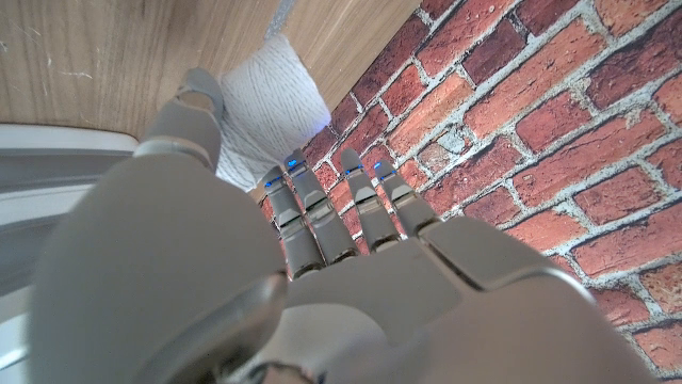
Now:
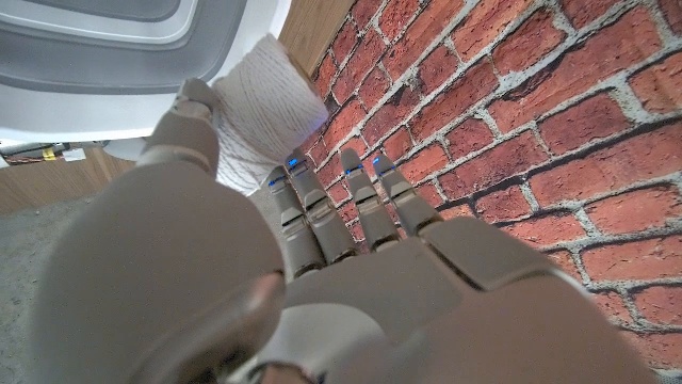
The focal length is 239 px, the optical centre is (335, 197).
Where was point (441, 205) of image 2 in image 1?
hidden
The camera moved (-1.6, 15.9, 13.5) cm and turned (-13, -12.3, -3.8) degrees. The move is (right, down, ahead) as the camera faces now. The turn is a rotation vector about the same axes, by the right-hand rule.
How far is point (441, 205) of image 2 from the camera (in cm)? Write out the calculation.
Match in image 1: hidden, so can't triangulate
Depth ≈ 55.7 cm
